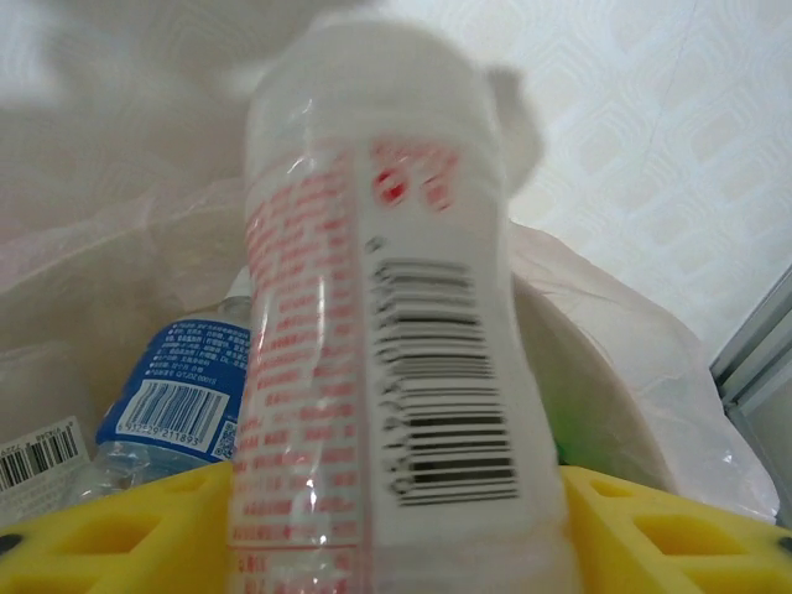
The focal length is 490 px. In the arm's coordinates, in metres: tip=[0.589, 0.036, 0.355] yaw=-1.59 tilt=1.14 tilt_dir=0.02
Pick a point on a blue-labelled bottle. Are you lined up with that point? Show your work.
Blue-labelled bottle: at (172, 385)
Going straight down, the gripper lands at: (398, 489)
Offset right in the image ≈ -0.074 m
Offset up in the image ≈ 0.045 m
Image right, in the arm's axes = (cos(yaw), sin(yaw)) = (cos(-1.59), sin(-1.59)) = (-0.019, -1.000)
Image up, in the arm's axes = (-sin(yaw), cos(yaw)) = (1.000, -0.019)
Move = offset right * image right + offset up * image up = -0.074 * (-0.019, -1.000) + 0.045 * (1.000, -0.019) = (0.046, 0.073) m
Target = tip + move = (0.589, 0.036) + (0.046, 0.073) = (0.635, 0.109) m
Length of the move = sqrt(0.046^2 + 0.073^2) = 0.086 m
Lined up (within 0.02 m)? 0.086 >= 0.02, so no
